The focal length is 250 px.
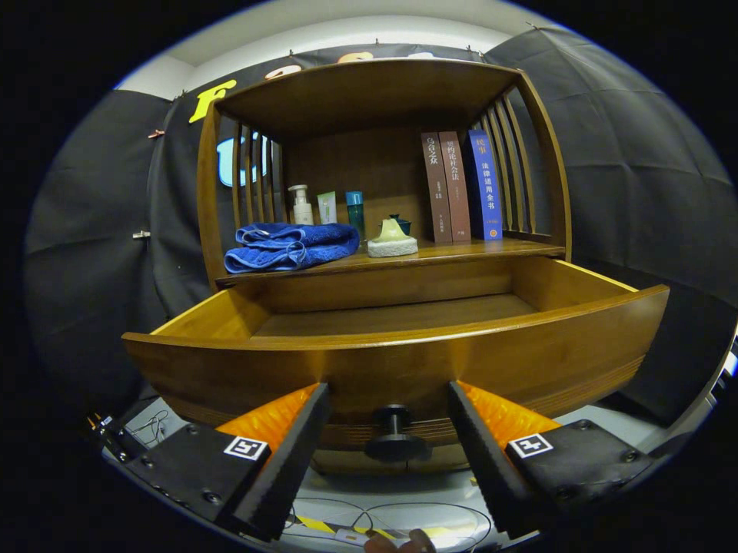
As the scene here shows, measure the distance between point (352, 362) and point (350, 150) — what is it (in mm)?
650

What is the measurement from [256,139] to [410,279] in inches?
20.08

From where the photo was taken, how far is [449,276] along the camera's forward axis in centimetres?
43.2

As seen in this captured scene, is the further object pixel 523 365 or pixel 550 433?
pixel 523 365

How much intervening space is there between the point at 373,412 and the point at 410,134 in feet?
2.320

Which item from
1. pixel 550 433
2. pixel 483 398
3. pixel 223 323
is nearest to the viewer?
pixel 550 433

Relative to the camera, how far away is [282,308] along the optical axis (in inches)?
18.70

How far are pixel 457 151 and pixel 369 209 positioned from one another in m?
0.287

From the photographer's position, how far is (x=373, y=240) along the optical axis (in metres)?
0.376

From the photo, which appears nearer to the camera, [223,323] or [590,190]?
[223,323]

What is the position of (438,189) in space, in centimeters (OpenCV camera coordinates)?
(13.2, -19.7, 45.1)

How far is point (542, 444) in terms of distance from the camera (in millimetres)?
49

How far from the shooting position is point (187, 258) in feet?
3.344

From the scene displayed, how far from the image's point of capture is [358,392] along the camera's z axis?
13.6 centimetres

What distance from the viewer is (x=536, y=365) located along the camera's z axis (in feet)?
0.409

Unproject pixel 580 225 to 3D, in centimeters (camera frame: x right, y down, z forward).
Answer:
(72.7, -21.9, 63.2)

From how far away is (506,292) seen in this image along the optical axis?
43.2 cm

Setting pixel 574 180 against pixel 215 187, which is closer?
pixel 215 187

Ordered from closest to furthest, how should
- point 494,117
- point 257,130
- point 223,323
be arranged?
point 223,323 → point 494,117 → point 257,130

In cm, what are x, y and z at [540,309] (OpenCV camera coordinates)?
(26.9, 5.7, 32.7)

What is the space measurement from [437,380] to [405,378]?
0.063 ft

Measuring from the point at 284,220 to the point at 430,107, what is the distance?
0.485 metres

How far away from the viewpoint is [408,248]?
13.80 inches
